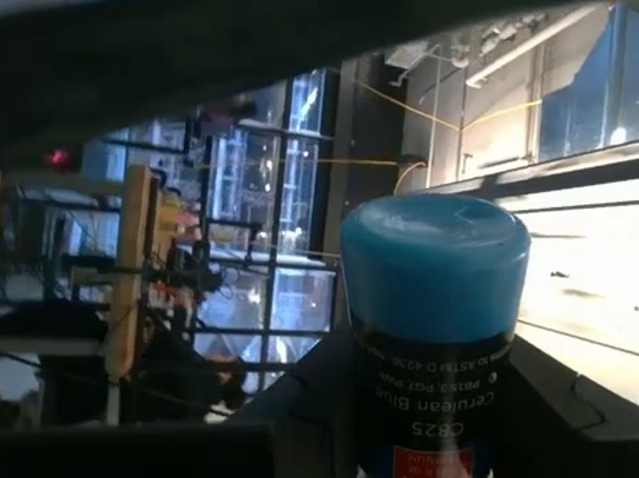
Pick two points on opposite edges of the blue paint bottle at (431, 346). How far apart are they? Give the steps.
Actual size ≈ 2.7 cm
Opposite edges: (356, 346), (509, 346)
Apparent size = 509 − 356 = 153 px
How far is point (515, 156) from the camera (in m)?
3.11
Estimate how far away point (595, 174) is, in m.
1.56
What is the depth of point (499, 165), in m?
3.25
